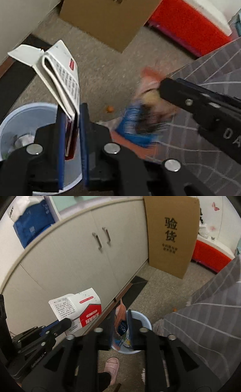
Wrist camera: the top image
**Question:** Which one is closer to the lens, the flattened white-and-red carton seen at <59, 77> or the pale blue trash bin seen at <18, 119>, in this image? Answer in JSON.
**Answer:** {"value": "flattened white-and-red carton"}

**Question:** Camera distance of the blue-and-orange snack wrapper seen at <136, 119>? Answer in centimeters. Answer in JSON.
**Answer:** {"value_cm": 19.6}

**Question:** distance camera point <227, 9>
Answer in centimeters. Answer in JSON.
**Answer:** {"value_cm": 142.9}

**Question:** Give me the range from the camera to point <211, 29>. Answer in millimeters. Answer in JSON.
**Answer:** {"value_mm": 1260}

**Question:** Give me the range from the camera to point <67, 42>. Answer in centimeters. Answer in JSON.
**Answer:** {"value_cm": 98.2}

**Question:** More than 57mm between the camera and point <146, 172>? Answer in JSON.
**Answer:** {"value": true}

